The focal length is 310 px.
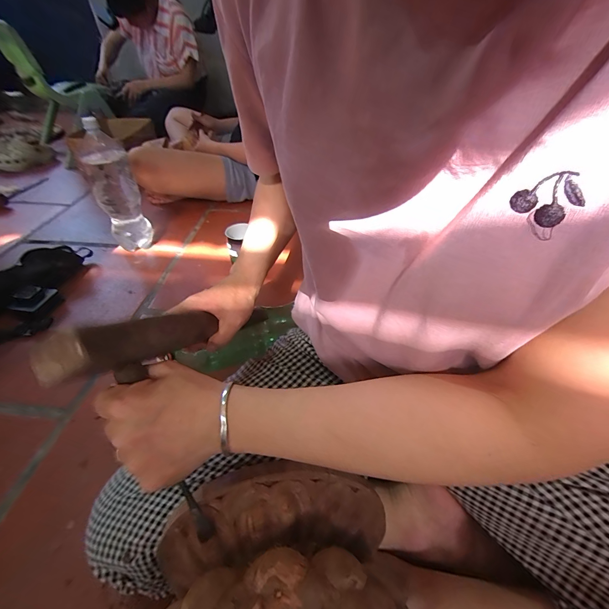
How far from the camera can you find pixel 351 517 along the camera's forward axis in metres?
0.284

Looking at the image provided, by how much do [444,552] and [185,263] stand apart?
2.659ft

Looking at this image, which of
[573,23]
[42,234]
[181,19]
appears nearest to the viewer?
[573,23]

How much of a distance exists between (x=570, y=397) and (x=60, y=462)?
61.6cm

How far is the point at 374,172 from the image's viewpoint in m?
0.173

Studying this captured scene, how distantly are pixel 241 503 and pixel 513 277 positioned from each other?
26.3 cm

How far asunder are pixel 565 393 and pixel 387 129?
0.157 m

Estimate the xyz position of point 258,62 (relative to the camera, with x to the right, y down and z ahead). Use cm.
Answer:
(-3.0, -15.7, 20.0)

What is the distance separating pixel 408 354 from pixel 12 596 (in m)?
0.538

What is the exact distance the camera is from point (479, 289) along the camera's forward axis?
14.8 cm

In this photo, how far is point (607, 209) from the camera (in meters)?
0.108

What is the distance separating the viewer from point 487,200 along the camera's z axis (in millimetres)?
136

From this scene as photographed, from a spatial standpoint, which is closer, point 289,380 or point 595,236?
point 595,236

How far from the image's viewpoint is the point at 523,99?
130 mm

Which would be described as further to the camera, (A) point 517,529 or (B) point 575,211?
(A) point 517,529

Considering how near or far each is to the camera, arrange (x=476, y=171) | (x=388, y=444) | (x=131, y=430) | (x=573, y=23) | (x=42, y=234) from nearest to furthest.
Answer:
(x=573, y=23) → (x=476, y=171) → (x=388, y=444) → (x=131, y=430) → (x=42, y=234)

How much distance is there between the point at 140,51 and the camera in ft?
6.010

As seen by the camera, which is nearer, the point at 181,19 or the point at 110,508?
the point at 110,508

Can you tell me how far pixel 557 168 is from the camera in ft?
0.374

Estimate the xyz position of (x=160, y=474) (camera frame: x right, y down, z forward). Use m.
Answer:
(-0.104, 0.123, 0.222)

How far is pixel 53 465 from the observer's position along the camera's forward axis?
0.459 m

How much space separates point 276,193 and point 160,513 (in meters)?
0.387

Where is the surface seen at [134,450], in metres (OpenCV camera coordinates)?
(-0.119, 0.102, 0.215)
